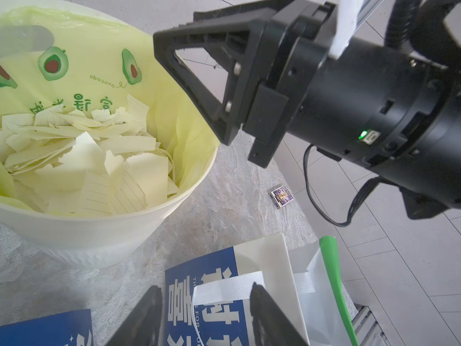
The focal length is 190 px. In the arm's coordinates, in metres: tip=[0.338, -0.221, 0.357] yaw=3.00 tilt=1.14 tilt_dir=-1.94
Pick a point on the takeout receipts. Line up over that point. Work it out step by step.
Takeout receipts: at (82, 161)
Going straight down, the gripper lands at: (123, 317)
Error right in the picture ≈ -0.102 m
Error up in the picture ≈ 0.133 m
Picture right, in the arm's axes = (cos(yaw), sin(yaw)) = (cos(3.00), sin(3.00)) = (-0.990, 0.141)
Picture up, in the arm's axes = (-sin(yaw), cos(yaw)) = (-0.141, -0.990)
Move = error right · picture right + error up · picture up = -0.102 · (-0.990, 0.141) + 0.133 · (-0.141, -0.990) = (0.082, -0.146) m
New position = tip + move = (0.338, -0.221) + (0.082, -0.146) = (0.420, -0.367) m
Distance to move = √(0.082² + (-0.146)²) = 0.167 m
Lined up already (within 0.02 m)? 0.167 ≥ 0.02, so no
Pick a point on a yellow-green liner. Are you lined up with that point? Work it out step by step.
Yellow-green liner: at (89, 60)
Going straight down, the gripper lands at: (123, 317)
Error right in the picture ≈ -0.138 m
Error up in the picture ≈ 0.272 m
Picture right, in the arm's axes = (cos(yaw), sin(yaw)) = (cos(3.00), sin(3.00)) = (-0.990, 0.141)
Picture up, in the arm's axes = (-sin(yaw), cos(yaw)) = (-0.141, -0.990)
Move = error right · picture right + error up · picture up = -0.138 · (-0.990, 0.141) + 0.272 · (-0.141, -0.990) = (0.098, -0.289) m
New position = tip + move = (0.338, -0.221) + (0.098, -0.289) = (0.436, -0.510) m
Distance to move = √(0.098² + (-0.289)²) = 0.305 m
Lined up (within 0.02 m)? 0.305 ≥ 0.02, so no
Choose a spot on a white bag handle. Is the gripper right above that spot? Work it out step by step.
White bag handle: at (226, 289)
Going straight down, the gripper lands at: (123, 317)
Error right in the picture ≈ 0.110 m
Error up in the picture ≈ 0.026 m
Picture right, in the arm's axes = (cos(yaw), sin(yaw)) = (cos(3.00), sin(3.00)) = (-0.990, 0.141)
Picture up, in the arm's axes = (-sin(yaw), cos(yaw)) = (-0.141, -0.990)
Move = error right · picture right + error up · picture up = 0.110 · (-0.990, 0.141) + 0.026 · (-0.141, -0.990) = (-0.113, -0.010) m
New position = tip + move = (0.338, -0.221) + (-0.113, -0.010) = (0.225, -0.231) m
Distance to move = √((-0.113)² + (-0.010)²) = 0.113 m
Lined up (within 0.02 m)? 0.113 ≥ 0.02, so no
